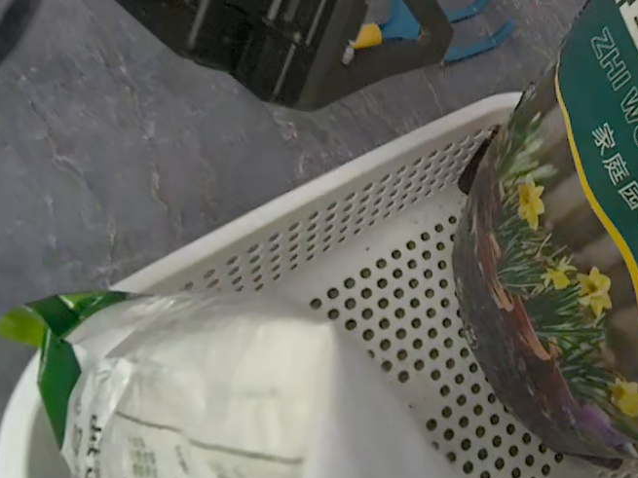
Pick the farther one: the surface at (511, 247) or the surface at (496, 72).
=> the surface at (496, 72)
Depth check: which is nearer the camera, the surface at (547, 201) or the surface at (610, 86)?
=> the surface at (610, 86)
In three-dimensional space, how far apart are the surface at (469, 298) and the surface at (547, 201) in cm?
=> around 10.8 centimetres
For this image, determine the depth of the surface at (417, 200). Use cm.
=> around 43.1 centimetres
